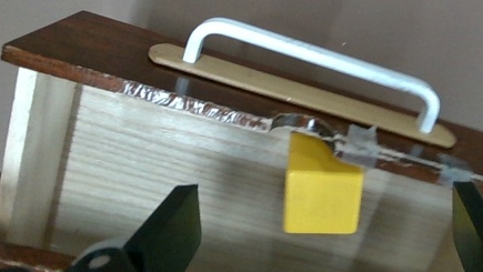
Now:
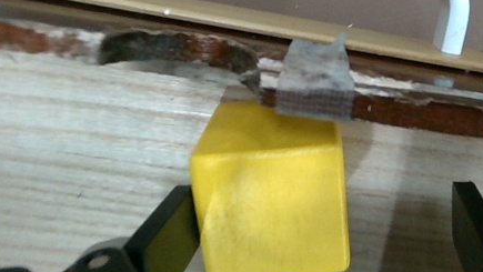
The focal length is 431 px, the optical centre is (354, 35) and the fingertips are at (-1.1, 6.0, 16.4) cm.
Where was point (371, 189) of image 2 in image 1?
[369, 189]
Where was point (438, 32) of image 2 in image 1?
[418, 120]
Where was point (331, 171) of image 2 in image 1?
[357, 185]
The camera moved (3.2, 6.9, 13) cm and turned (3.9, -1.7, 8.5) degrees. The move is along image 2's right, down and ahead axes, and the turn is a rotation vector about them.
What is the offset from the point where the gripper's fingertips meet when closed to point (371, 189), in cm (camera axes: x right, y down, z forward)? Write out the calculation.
In image 1: (369, 189)
Lens distortion: small
Without the rotation = (369, 189) rotated by (-3.9, 1.7, -8.5) degrees = (408, 218)
Parallax in x = 408 − 371 = 37 px
Pixels from centre = 408 − 354 = 54 px
Depth = (focal length × move right − pixels from centre × move ahead) / parallax = (431 × 3.2 − 54 × 13) / 37 = (1379.2 − 702) / 37 = 677.2 / 37 = 18.3 cm
Right of the camera = (x − centre x) × depth / focal length = (371 − 354) × 18.3 / 431 = 0.7 cm
Down from the camera = (y − centre y) × depth / focal length = (189 − 35) × 18.3 / 431 = 6.5 cm
Offset = (right, down, depth) − fingertips = (0.7, 6.5, 18.3) − (-1.1, 6.0, 16.4) = (1.8, 0.5, 1.9) cm
Between the fingers? no
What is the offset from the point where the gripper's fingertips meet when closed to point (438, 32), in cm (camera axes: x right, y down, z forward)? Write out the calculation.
In image 1: (418, 120)
Lens distortion: small
Without the rotation = (418, 120) rotated by (-3.9, 1.7, -8.5) degrees = (447, 140)
Parallax in y = 140 − 32 = 108 px
Pixels from centre = 140 − 35 = 105 px
Depth = (focal length × move down − pixels from centre × move ahead) / parallax = (431 × 6.9 − 105 × 13) / 108 = (2973.9 − 1365) / 108 = 1608.9 / 108 = 14.9 cm
Right of the camera = (x − centre x) × depth / focal length = (438 − 354) × 14.9 / 431 = 2.9 cm
Down from the camera = (y − centre y) × depth / focal length = (32 − 35) × 14.9 / 431 = -0.1 cm
Offset = (right, down, depth) − fingertips = (2.9, -0.1, 14.9) − (-1.1, 6.0, 16.4) = (4.0, -6.1, -1.5) cm
Between the fingers? no
